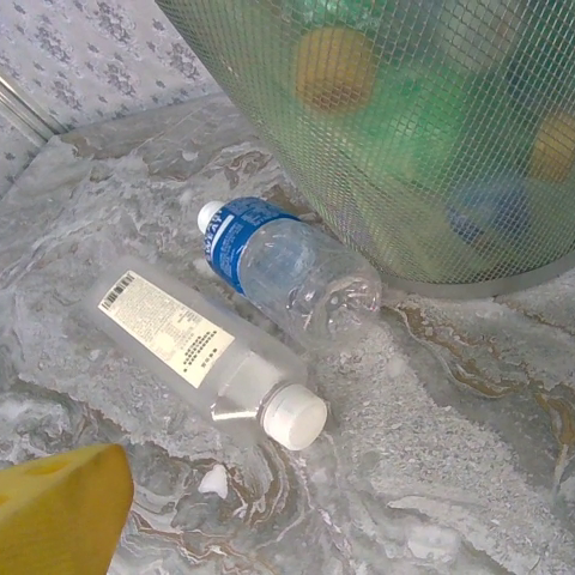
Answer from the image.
between the blue-labelled bottle at <316, 288> and the blue label at <242, 216>, the one closer to the fingertips is the blue-labelled bottle.
Carrying the blue-labelled bottle at <316, 288> to the white label at <176, 334> means a horizontal move to the left in the frame.
Toward the white label at <176, 334>, the blue label at <242, 216> must move in the image in this vertical direction: down.
